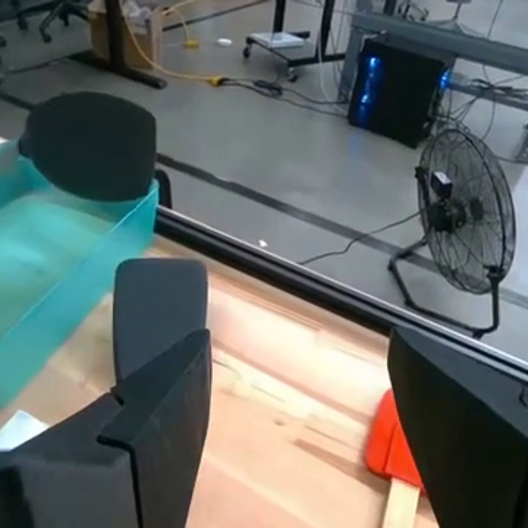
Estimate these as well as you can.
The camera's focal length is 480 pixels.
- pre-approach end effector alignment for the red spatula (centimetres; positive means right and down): (+8, +19)
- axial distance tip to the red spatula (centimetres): 17
